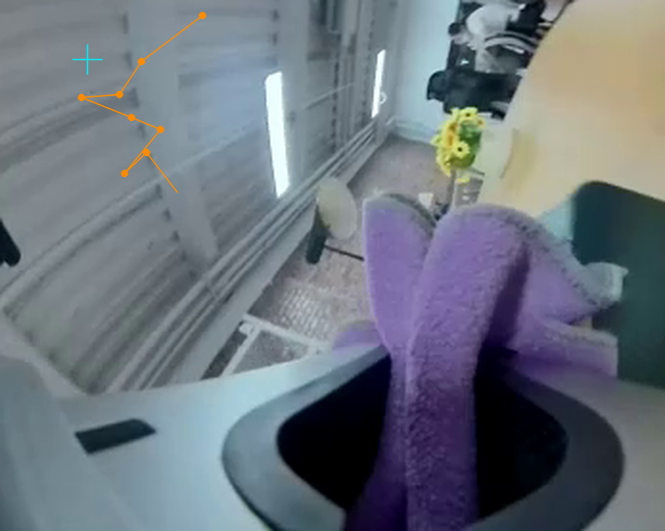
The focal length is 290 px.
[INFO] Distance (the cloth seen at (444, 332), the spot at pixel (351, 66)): 5.0 m
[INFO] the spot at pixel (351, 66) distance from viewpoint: 4.0 m
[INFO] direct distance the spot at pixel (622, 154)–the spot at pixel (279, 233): 3.7 m
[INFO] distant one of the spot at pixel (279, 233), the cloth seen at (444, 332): The spot at pixel (279, 233)
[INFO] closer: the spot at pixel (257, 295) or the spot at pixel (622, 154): The spot at pixel (622, 154)
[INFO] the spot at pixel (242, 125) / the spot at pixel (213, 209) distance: 0.9 m
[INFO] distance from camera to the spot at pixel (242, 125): 2.9 m
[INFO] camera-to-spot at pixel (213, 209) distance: 3.1 m
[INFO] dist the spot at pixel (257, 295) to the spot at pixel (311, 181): 1.8 m
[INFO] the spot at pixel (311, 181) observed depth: 4.1 m
